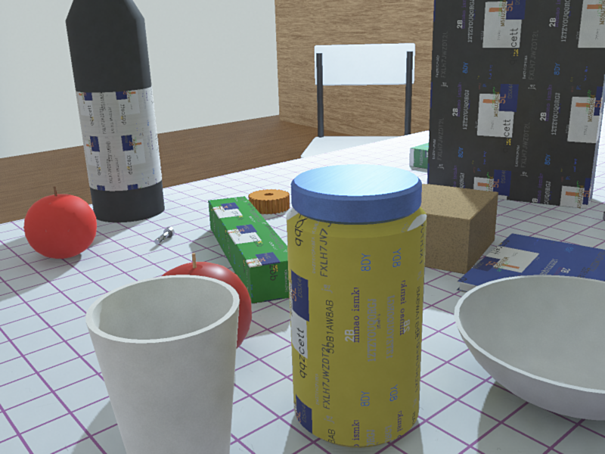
Quick one: depth of the gear at (270,200)?
~0.749 meters
Distance from the spot at pixel (255,384) to the gear at (270,200)?
~0.369 meters
Could you estimate how far the bolt at (165,234) is from the camera?
~0.672 meters
Range to the spot at pixel (131,274)?
~0.590 meters
